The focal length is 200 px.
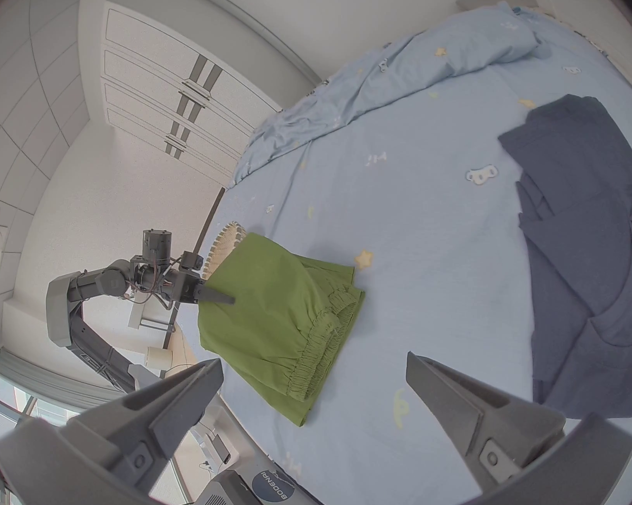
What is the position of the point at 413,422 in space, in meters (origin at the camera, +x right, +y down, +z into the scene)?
(0.124, 0.207, 0.183)

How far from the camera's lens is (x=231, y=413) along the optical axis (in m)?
0.41

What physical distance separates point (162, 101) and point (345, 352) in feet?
6.80

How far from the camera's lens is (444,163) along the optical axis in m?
0.30

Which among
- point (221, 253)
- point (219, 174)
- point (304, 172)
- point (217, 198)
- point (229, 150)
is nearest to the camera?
point (304, 172)

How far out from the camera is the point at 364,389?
24.5cm

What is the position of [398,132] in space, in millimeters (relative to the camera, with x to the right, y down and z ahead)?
(191, -277, 405)

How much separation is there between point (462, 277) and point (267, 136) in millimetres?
990

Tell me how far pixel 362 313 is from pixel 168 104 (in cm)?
201.8

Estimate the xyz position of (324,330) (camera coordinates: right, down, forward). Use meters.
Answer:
(0.012, 0.113, 0.277)

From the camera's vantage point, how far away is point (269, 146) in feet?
2.85

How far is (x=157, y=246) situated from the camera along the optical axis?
0.30 meters

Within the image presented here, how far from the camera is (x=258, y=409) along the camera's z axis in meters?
0.35

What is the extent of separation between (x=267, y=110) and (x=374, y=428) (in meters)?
1.61

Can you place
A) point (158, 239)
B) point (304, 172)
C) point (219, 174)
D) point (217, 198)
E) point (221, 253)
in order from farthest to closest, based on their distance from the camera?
point (217, 198) → point (219, 174) → point (221, 253) → point (304, 172) → point (158, 239)

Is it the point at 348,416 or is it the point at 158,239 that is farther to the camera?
the point at 158,239

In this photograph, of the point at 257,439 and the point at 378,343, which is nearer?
the point at 378,343

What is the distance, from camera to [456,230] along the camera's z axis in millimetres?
250

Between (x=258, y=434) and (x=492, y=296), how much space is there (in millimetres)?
490

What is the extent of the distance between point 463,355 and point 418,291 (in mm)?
102

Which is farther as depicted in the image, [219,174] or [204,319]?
[219,174]

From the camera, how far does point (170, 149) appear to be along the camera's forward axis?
1.75 metres

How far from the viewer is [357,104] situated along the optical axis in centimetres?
52.2
